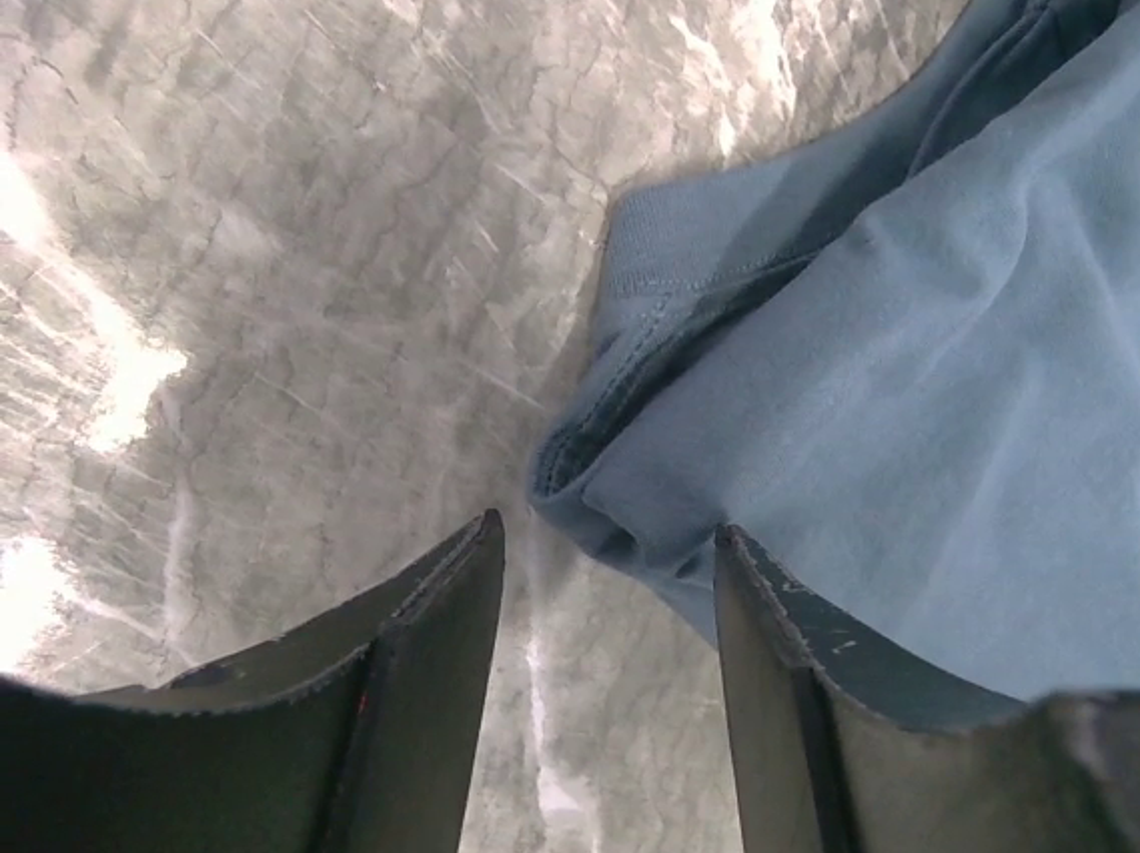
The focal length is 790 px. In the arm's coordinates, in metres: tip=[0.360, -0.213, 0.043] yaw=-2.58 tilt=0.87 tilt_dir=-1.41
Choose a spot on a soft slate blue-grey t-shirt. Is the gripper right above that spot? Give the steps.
Soft slate blue-grey t-shirt: at (1062, 525)
Where the gripper would land: (578, 522)
Error right in the picture ≈ 0.127 m
Error up in the picture ≈ -0.007 m
Picture right, in the arm's axes = (cos(yaw), sin(yaw)) = (cos(-2.58), sin(-2.58)) = (-0.846, -0.533)
Picture up, in the arm's axes = (-sin(yaw), cos(yaw)) = (0.533, -0.846)
Move = error right × picture right + error up × picture up = 0.127 × (-0.846, -0.533) + (-0.007) × (0.533, -0.846) = (-0.111, -0.062) m
Goal = tip + move = (0.360, -0.213) + (-0.111, -0.062) = (0.249, -0.275) m
Length of the move = √((-0.111)² + (-0.062)²) = 0.127 m
Lined up (within 0.02 m)? 0.127 ≥ 0.02, so no
